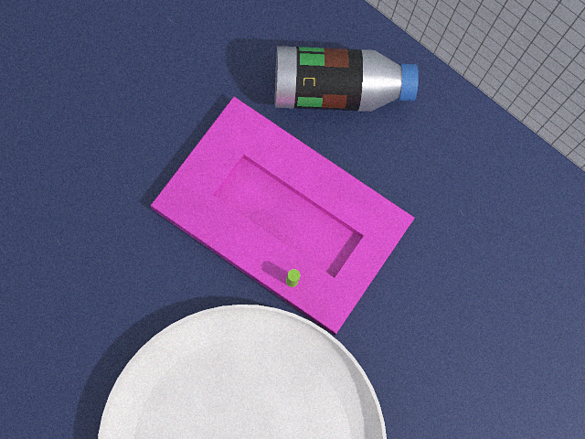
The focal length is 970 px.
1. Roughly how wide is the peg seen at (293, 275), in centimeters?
1.0
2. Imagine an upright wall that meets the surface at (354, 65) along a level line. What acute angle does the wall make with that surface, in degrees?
85
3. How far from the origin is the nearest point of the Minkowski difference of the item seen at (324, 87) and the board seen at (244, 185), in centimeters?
1.1
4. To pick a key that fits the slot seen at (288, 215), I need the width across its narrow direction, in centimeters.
4.2
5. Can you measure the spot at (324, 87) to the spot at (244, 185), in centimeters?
10.2
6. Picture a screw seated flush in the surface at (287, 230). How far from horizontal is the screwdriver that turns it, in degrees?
90
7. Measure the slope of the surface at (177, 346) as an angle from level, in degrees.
26
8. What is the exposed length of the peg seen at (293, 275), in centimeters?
2.4
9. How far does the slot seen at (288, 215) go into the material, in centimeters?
1.0
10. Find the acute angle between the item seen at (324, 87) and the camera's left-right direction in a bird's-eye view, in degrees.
1
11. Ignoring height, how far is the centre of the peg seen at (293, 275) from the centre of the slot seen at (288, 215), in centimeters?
5.4
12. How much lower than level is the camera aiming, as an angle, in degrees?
75
